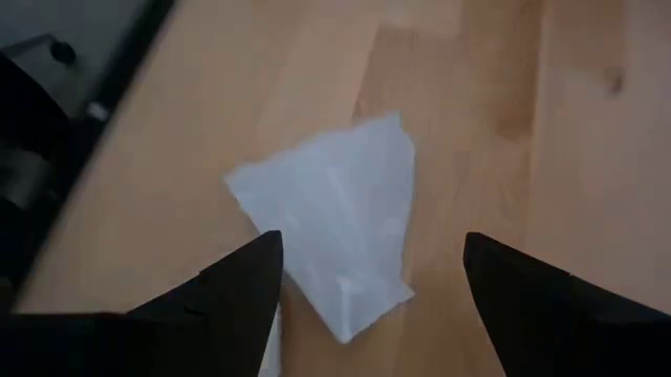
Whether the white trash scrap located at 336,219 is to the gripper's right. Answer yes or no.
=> no
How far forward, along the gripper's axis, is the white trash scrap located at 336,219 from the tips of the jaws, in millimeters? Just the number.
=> 39
